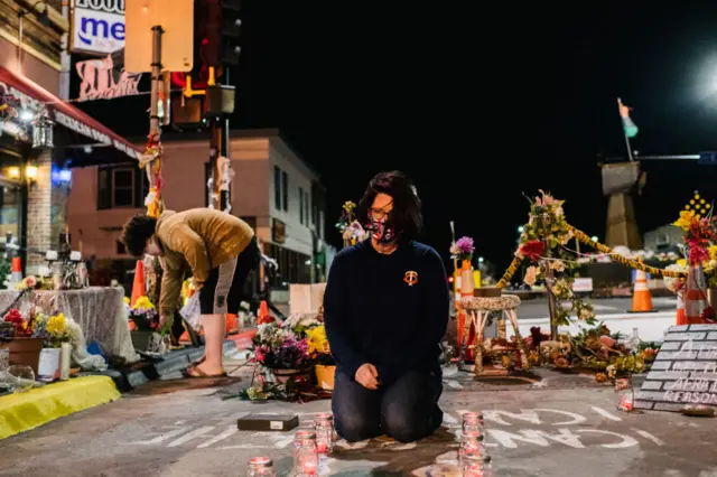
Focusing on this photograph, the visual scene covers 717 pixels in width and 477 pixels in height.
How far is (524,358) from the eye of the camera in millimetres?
7512

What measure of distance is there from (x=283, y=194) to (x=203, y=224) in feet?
87.9

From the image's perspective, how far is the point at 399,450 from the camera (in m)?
3.88

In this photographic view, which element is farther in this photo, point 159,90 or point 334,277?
point 159,90

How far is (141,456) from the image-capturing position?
12.9 feet

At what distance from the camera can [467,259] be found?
8719mm

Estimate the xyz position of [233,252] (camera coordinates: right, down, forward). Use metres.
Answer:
(-1.27, 0.14, 7.19)

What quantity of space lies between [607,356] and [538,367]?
2.52 feet

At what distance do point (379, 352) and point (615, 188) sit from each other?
3181 centimetres

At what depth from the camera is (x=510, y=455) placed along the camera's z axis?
12.3 ft

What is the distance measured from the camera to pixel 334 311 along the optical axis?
418cm

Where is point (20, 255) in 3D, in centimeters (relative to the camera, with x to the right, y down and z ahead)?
(-665, 34, 1393)

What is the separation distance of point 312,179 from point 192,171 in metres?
13.4

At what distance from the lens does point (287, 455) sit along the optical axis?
387 cm

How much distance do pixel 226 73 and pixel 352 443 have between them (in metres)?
8.77

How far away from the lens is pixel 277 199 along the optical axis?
32094mm

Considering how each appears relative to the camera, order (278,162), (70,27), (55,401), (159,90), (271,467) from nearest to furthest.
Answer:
1. (271,467)
2. (55,401)
3. (159,90)
4. (70,27)
5. (278,162)

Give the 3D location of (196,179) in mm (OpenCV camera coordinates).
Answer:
(-6783, -2465, 29656)

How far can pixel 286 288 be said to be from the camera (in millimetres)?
34219

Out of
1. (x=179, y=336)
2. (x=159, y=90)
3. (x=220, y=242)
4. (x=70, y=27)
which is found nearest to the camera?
(x=220, y=242)

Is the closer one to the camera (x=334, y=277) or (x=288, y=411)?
(x=334, y=277)

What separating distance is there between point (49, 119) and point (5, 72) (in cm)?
102

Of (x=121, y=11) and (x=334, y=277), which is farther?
(x=121, y=11)
